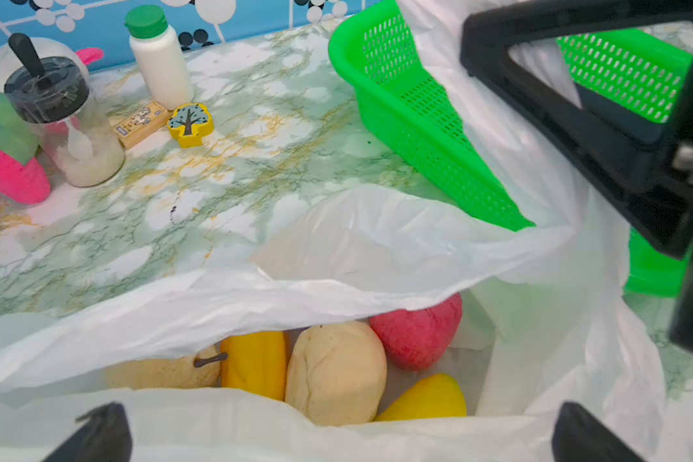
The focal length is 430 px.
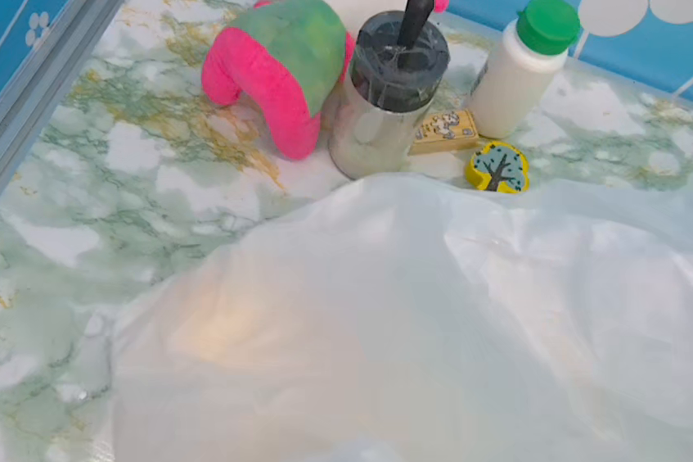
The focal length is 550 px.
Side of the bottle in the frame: right.
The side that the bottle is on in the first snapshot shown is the left.
